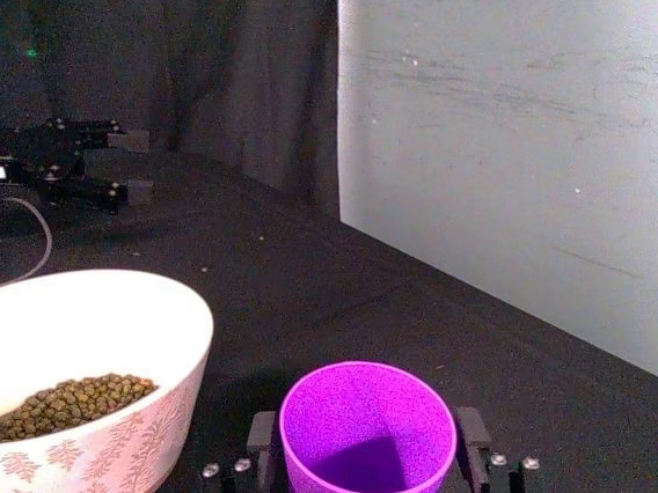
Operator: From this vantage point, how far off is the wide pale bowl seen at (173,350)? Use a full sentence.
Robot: The photo places the wide pale bowl seen at (173,350) at a depth of 25.5 centimeters.
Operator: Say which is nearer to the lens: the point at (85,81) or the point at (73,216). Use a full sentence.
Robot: Of the point at (85,81) and the point at (73,216), nearest the camera position is the point at (73,216).
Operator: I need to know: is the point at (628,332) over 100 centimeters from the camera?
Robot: no
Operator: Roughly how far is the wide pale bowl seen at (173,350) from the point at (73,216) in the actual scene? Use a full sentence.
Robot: Measured in 3D, the distance from the wide pale bowl seen at (173,350) to the point at (73,216) is 37.8 centimeters.
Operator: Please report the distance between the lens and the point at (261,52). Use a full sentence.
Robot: The camera is separated from the point at (261,52) by 87.2 centimeters.
